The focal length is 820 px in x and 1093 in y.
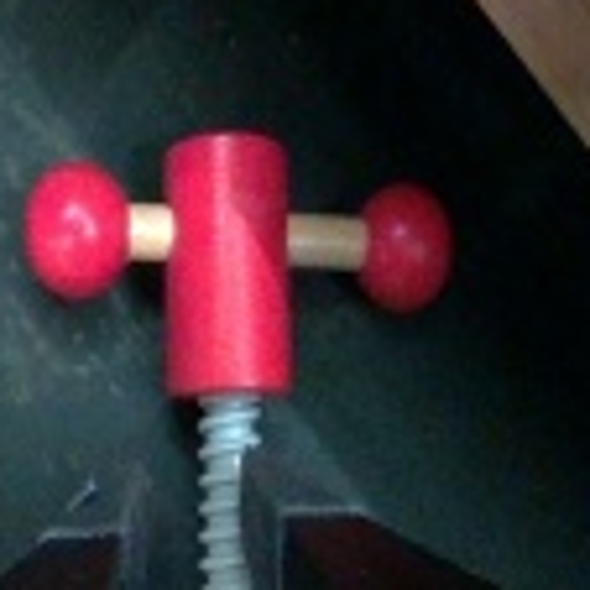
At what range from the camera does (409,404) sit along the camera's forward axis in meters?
0.157

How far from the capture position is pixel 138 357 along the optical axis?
138 millimetres

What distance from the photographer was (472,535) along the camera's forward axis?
158 mm

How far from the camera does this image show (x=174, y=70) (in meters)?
0.148

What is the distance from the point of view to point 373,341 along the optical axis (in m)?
0.156

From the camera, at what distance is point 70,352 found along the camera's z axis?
13.5 centimetres

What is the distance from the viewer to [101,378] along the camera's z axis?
0.136 m

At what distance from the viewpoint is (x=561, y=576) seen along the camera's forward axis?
0.535ft
